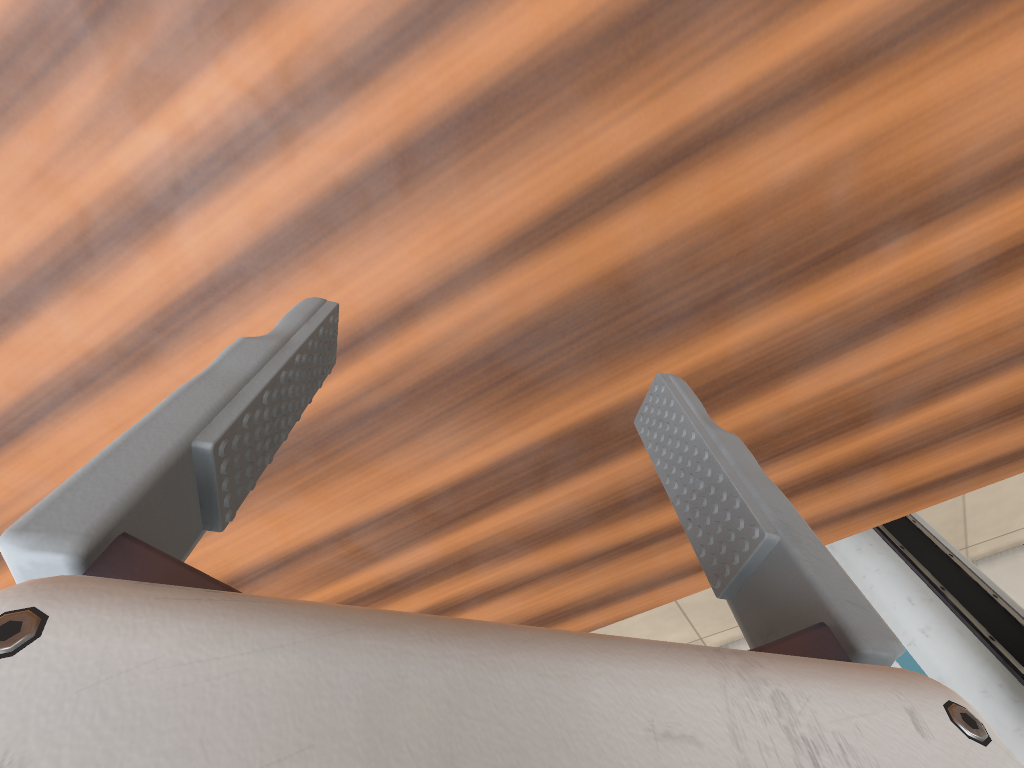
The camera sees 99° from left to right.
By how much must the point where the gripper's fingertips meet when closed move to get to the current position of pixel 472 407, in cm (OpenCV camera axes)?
(-2.0, 1.9, 11.8)

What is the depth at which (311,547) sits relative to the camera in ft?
1.047

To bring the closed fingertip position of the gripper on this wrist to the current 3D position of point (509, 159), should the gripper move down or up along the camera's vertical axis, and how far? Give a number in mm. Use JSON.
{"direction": "up", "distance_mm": 96}

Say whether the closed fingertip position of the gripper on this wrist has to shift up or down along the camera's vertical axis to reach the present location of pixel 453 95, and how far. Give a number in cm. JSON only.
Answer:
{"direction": "up", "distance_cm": 11.6}

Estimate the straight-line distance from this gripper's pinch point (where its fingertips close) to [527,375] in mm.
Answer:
109

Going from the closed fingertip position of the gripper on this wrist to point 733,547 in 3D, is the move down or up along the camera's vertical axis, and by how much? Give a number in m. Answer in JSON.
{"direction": "down", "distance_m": 0.042}

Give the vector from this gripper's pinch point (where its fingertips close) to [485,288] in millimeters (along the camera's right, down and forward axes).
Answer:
(-10, -44, 81)

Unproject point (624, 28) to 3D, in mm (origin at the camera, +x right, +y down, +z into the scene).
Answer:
(45, -143, 175)

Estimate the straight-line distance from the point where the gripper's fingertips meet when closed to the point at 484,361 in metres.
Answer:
0.103

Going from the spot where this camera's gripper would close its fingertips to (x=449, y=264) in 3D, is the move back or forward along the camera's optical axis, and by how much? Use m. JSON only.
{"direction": "forward", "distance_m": 0.074}

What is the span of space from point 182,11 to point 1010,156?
365 mm

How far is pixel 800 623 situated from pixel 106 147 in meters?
0.291

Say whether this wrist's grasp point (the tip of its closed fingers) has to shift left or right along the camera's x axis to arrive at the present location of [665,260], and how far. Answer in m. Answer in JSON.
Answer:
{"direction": "right", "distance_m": 0.083}

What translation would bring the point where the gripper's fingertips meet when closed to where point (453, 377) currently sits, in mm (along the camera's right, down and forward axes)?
(-30, 2, 106)

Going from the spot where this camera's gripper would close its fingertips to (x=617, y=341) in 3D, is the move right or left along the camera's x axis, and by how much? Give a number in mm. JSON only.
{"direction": "right", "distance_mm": 63}

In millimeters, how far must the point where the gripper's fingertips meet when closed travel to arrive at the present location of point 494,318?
94

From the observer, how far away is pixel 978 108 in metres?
0.195

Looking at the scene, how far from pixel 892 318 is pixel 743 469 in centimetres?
21.8

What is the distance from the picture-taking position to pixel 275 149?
0.191 meters

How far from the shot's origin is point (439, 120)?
188mm
